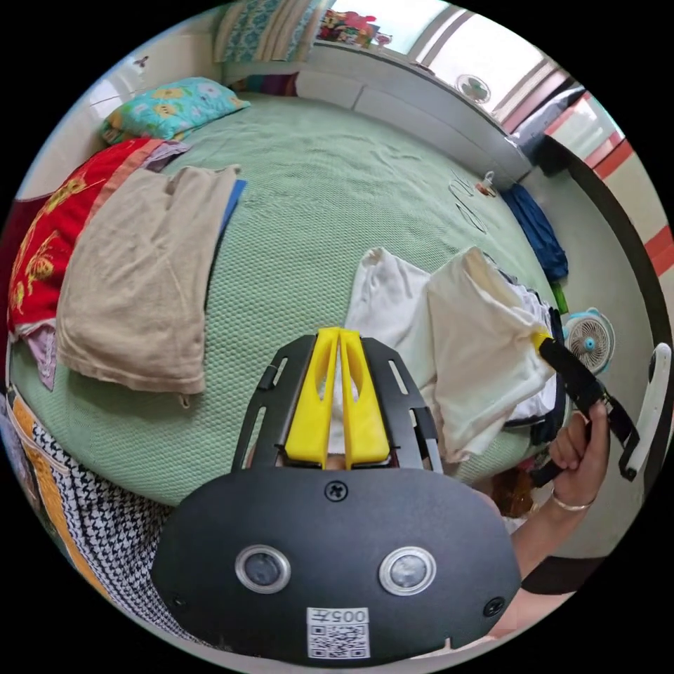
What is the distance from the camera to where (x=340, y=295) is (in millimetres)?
333

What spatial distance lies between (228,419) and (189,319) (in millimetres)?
148

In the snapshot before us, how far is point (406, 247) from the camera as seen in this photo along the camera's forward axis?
421 mm

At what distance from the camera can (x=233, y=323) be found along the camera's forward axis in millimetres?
266

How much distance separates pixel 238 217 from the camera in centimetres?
31.4

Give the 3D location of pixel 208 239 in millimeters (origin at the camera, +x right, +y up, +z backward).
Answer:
(-191, 150, -227)

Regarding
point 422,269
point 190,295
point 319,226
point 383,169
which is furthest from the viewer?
point 383,169

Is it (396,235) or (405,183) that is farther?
(405,183)

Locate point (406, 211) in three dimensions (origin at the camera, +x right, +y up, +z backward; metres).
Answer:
(0.189, 0.368, -0.467)

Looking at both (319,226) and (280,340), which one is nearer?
(280,340)

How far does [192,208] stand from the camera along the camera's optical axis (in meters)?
0.230

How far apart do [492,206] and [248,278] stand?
1.490 metres

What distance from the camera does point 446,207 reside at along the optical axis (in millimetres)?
580

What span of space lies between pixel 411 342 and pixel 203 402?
355mm

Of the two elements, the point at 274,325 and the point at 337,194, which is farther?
the point at 337,194

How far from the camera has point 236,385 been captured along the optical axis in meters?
0.256

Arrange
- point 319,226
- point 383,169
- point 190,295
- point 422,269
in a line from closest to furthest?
point 190,295 → point 319,226 → point 422,269 → point 383,169

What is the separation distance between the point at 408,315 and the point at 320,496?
0.362m

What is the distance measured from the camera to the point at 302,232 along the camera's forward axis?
1.115 ft

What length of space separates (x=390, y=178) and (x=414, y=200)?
0.379 feet

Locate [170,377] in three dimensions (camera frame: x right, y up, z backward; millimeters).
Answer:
(-209, -43, -188)

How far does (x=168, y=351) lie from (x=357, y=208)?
46.6 cm

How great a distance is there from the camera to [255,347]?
271 mm
